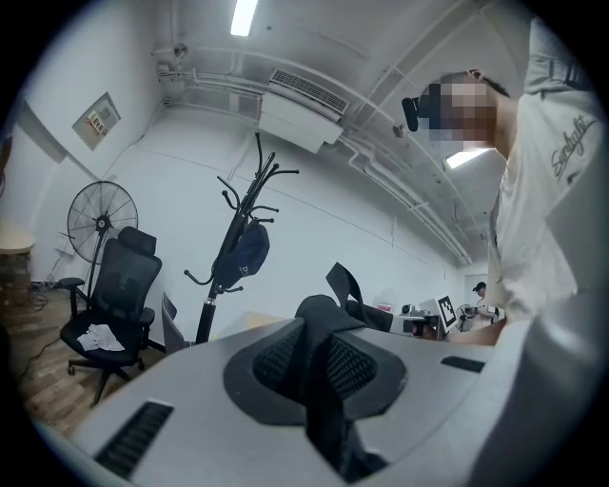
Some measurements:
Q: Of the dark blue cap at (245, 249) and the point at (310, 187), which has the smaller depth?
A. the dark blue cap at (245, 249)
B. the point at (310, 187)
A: A
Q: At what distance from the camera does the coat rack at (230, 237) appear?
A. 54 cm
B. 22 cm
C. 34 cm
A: A
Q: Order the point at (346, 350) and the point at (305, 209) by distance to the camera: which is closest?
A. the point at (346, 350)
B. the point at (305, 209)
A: A
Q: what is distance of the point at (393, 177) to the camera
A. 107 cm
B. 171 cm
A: B
